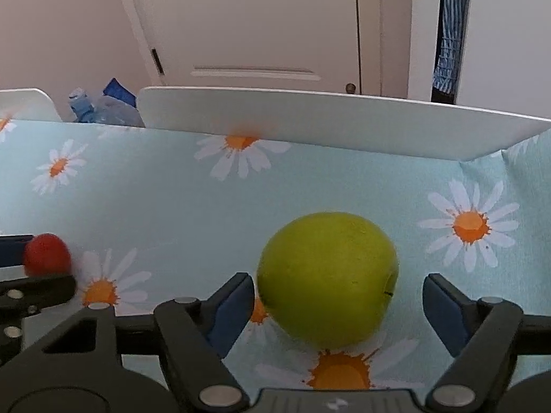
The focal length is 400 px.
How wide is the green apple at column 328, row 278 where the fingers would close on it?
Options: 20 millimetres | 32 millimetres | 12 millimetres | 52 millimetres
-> 52 millimetres
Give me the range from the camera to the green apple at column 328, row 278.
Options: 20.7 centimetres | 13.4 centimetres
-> 13.4 centimetres
